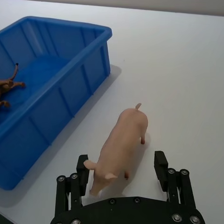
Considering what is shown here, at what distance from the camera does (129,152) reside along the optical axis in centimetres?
16.3

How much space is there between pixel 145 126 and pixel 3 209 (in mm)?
164

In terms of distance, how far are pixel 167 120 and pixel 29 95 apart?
21.1 centimetres

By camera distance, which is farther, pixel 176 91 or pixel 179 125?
pixel 176 91

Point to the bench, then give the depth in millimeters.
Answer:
(201, 70), 286 millimeters

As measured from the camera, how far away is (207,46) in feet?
1.064

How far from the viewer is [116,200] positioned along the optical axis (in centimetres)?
11.1

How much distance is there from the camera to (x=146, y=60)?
0.319 meters

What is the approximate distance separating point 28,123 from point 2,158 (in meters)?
0.038

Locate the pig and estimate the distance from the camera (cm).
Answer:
(124, 138), 16.5 cm

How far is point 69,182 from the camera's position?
144 mm

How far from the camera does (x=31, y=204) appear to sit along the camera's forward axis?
7.27 inches

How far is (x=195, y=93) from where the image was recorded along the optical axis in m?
0.256

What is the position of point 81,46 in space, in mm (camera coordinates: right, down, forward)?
(-50, -108, 304)

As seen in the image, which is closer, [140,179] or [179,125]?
[140,179]

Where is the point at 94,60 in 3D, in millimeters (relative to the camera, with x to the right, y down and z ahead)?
(-23, -71, 253)

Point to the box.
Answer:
[75,91]

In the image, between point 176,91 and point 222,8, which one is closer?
point 176,91

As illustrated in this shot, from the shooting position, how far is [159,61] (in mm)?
314

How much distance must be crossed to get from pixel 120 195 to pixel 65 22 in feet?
0.870
